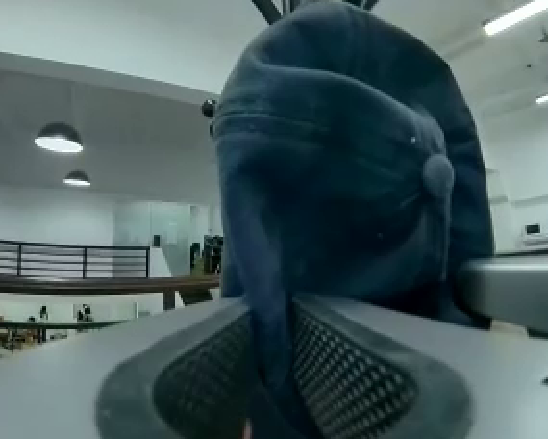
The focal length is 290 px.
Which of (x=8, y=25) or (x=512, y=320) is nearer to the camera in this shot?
(x=512, y=320)

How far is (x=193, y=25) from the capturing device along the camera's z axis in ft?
5.583

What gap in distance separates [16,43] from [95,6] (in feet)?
1.813

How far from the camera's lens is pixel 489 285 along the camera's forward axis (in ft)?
0.385

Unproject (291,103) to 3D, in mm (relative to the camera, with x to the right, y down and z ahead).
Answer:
(6, -41, 97)

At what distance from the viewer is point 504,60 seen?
3.016 meters

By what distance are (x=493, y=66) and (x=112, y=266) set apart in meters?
7.656

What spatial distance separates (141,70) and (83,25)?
1.533 ft

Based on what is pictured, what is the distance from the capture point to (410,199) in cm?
11.3

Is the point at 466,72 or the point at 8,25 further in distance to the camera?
the point at 466,72

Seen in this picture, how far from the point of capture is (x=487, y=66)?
318.5 centimetres

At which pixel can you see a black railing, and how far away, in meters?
(49,255), 4.950 meters

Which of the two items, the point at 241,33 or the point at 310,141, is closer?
the point at 310,141

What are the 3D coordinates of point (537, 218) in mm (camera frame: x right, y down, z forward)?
(4919, 243, 4452)

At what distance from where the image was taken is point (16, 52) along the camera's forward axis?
1054 millimetres

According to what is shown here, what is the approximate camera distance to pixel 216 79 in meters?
1.765

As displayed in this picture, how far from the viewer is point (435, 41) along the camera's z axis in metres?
2.854

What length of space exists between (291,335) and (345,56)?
0.111 metres
